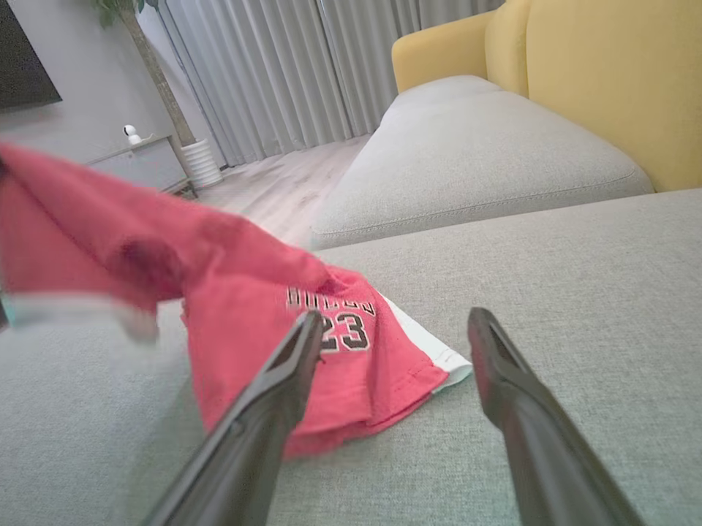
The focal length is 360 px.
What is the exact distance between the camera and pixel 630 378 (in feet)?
0.532

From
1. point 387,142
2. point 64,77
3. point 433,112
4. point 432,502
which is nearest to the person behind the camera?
point 432,502

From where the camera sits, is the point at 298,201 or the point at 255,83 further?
the point at 255,83

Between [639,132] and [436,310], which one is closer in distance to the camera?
[436,310]

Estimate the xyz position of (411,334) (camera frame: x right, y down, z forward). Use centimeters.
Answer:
(3.9, 4.7, 23.0)

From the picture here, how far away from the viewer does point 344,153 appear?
303.9 cm

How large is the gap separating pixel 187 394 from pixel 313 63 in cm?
368.9

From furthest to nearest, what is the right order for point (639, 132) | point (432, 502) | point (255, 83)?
point (255, 83) → point (639, 132) → point (432, 502)

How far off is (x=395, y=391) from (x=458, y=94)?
60.28 inches

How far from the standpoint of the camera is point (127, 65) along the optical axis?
9.786ft

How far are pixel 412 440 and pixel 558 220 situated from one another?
0.862 feet

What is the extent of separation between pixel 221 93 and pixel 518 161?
378.0 cm

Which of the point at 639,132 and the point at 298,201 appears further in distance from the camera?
the point at 298,201

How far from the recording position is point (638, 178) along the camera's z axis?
1.601ft

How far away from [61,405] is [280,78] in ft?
12.273

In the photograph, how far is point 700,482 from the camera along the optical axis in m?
0.116

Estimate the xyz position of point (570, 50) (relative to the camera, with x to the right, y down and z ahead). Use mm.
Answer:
(514, -504, 825)

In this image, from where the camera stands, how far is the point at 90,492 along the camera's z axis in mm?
209

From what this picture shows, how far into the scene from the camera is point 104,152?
2.670 metres

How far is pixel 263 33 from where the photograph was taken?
3.405m

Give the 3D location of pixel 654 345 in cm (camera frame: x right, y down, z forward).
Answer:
(16.4, 4.4, 17.4)

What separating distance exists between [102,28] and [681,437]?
375.7 cm

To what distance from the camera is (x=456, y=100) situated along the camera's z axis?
4.211ft
